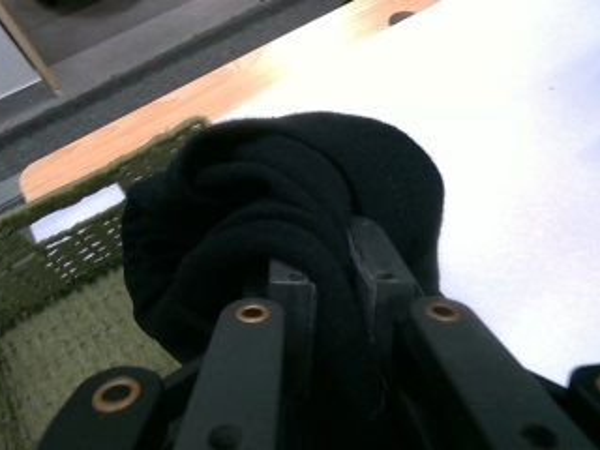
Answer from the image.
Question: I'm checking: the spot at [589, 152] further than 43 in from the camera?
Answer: No.

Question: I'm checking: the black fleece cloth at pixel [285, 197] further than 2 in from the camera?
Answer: Yes.

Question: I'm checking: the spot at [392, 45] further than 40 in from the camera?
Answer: No.

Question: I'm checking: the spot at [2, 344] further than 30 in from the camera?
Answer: No.

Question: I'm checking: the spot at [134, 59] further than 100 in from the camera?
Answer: No.

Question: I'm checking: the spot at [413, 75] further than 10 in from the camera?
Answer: Yes.

